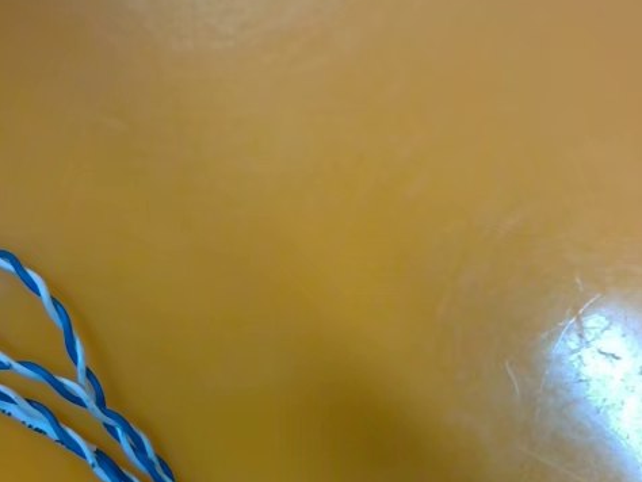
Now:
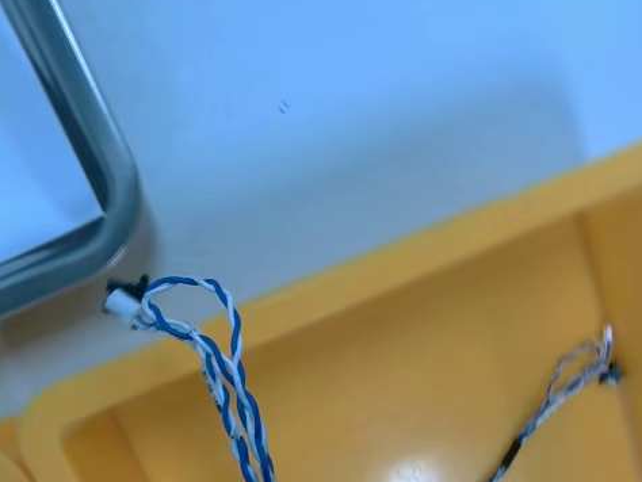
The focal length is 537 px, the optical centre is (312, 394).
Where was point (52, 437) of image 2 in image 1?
out of view
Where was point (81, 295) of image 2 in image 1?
out of view
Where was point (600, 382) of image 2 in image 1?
out of view
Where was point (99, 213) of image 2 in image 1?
out of view
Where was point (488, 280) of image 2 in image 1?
out of view
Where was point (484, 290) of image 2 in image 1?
out of view
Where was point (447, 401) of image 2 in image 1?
out of view
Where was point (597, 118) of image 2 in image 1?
out of view
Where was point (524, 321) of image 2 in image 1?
out of view
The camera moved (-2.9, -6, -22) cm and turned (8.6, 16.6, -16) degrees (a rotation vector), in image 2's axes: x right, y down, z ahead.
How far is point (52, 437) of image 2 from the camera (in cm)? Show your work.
In image 1: out of view, so can't triangulate
Depth ≈ 20.6 cm
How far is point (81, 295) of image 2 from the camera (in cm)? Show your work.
In image 1: out of view, so can't triangulate
Depth ≈ 25.8 cm
